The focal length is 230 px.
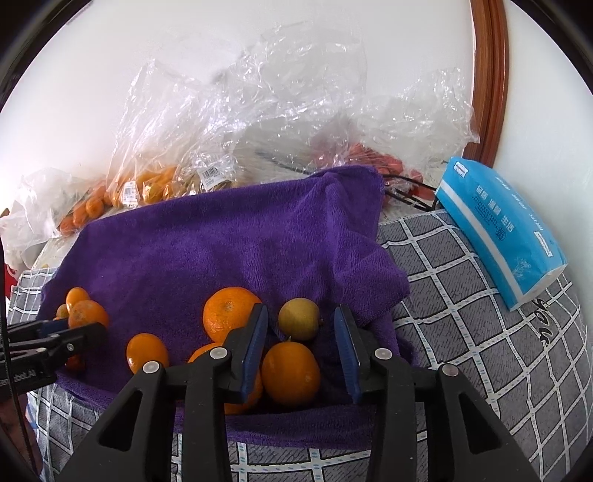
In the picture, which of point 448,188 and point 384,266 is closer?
point 384,266

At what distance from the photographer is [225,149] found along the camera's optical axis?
0.763 feet

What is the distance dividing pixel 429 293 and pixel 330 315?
0.083 metres

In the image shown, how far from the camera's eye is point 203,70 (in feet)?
0.806

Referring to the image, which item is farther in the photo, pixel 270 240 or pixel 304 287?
pixel 270 240

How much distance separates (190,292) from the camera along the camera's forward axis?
16.7 centimetres

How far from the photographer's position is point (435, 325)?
138 mm

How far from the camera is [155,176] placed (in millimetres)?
266

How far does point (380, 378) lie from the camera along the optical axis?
0.067m

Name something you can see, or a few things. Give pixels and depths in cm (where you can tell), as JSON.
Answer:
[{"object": "towel", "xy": [237, 245], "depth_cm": 20.0}, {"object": "yellow-green fruit", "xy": [297, 319], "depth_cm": 12.8}, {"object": "blue tissue pack", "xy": [500, 226]}]

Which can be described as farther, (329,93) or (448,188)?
(448,188)

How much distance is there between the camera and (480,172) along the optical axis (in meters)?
0.162

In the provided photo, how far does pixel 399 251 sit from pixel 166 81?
343 mm

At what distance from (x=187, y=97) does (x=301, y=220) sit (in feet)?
0.816

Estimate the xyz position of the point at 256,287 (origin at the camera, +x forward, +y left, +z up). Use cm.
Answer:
(16.5, 3.3, -2.6)

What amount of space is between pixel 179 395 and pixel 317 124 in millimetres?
238

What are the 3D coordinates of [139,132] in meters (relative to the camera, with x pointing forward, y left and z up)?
(0.245, 0.243, 0.180)

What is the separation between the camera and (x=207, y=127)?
242mm
